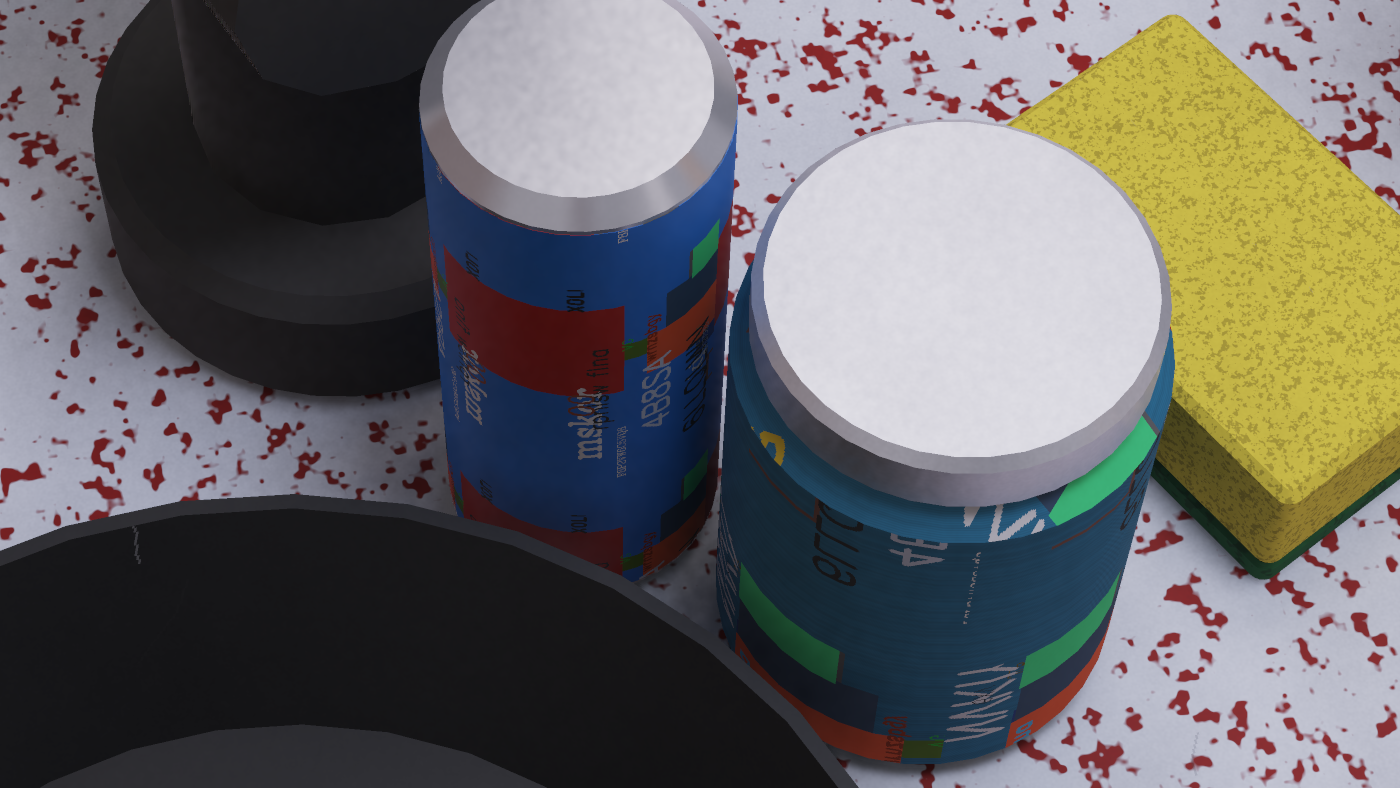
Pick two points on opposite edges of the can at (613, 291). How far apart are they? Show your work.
Real span ≈ 5.1 cm
Edges: (433, 291), (727, 291)
Span in pixels = 727 − 433 = 294 px
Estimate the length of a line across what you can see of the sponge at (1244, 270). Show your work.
Real span ≈ 10.8 cm
Edges: (1145, 29), (1347, 519)
Span in pixels = √((1347 − 1145)² + (519 − 29)²) = 530 px
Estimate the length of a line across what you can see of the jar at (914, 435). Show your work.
Real span ≈ 7.5 cm
Edges: (726, 384), (1143, 497)
Span in pixels = √((1143 − 726)² + (497 − 384)²) = 432 px
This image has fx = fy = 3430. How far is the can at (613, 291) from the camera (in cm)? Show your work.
Distance = focal length × real span ÷ span in pixels = 3430 × 5.1 ÷ 294 = 59.5 cm
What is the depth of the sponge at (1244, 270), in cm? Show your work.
Distance = focal length × real span ÷ span in pixels = 3430 × 10.8 ÷ 530 = 69.9 cm
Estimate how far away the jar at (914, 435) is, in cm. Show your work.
Distance = focal length × real span ÷ span in pixels = 3430 × 7.5 ÷ 432 = 59.5 cm
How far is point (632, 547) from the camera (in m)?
0.654
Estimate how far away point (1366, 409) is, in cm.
65.7
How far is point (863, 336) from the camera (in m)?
0.568
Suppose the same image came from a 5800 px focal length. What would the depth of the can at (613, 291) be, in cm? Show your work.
Distance = focal length × real span ÷ span in pixels = 5800 × 5.1 ÷ 294 = 100.6 cm
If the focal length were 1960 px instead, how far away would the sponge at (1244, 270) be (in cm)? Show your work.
Distance = focal length × real span ÷ span in pixels = 1960 × 10.8 ÷ 530 = 39.9 cm
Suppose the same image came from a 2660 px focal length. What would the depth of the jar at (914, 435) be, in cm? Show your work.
Distance = focal length × real span ÷ span in pixels = 2660 × 7.5 ÷ 432 = 46.2 cm
